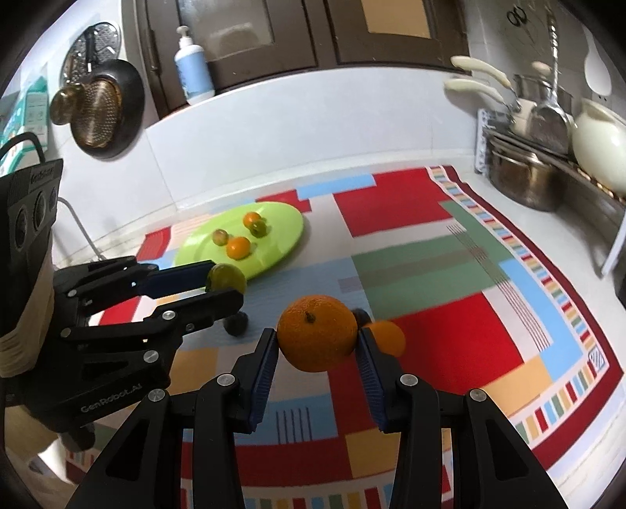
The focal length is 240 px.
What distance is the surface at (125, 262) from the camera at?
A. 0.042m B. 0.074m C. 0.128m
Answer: C
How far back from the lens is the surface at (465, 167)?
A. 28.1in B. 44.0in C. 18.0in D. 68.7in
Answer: C
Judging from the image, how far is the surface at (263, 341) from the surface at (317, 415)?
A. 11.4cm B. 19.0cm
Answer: A
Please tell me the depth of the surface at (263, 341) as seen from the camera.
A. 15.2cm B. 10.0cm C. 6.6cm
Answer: B
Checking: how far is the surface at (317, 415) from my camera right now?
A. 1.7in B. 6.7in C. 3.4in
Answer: B
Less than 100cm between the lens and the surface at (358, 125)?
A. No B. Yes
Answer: B
